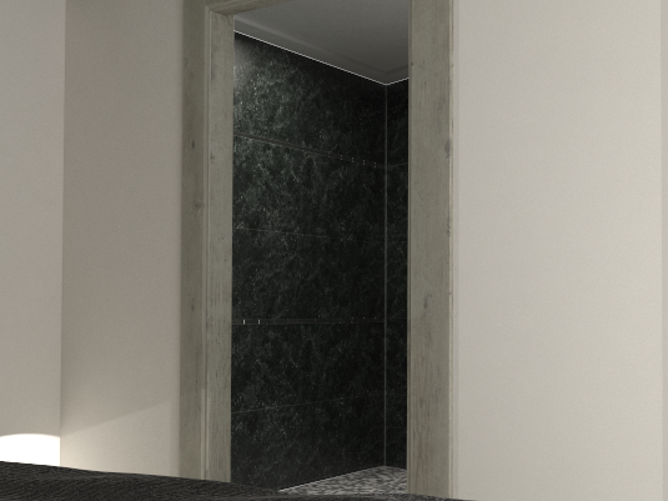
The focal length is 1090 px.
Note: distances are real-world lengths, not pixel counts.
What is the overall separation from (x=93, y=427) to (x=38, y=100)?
158 cm

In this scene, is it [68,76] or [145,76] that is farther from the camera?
[68,76]

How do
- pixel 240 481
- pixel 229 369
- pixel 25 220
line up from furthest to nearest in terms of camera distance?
pixel 240 481
pixel 25 220
pixel 229 369

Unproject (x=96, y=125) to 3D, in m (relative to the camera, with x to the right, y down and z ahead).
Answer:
(-1.11, -0.59, 5.38)

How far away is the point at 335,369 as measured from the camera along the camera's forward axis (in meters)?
7.46

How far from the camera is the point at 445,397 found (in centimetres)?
384

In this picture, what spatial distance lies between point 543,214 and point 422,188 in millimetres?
495

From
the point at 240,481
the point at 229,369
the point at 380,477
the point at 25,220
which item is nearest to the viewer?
the point at 229,369

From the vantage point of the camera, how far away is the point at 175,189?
4.95 metres

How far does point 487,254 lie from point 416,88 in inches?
26.9

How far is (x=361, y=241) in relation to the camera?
7.78 meters

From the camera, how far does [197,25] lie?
487 centimetres

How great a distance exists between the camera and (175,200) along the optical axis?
4951 mm

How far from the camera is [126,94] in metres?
5.23

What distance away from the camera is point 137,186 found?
5.14m

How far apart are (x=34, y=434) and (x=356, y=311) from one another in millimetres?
2853

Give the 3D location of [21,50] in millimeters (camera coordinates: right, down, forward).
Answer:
(-1446, -935, 5372)

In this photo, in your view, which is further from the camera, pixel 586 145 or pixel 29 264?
pixel 29 264

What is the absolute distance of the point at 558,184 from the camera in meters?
3.64

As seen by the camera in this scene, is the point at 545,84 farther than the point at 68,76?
No

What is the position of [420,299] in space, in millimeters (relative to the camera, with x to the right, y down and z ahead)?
(313, 176, 3939)

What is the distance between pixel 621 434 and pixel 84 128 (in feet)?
10.3

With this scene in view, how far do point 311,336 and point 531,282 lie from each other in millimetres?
3686
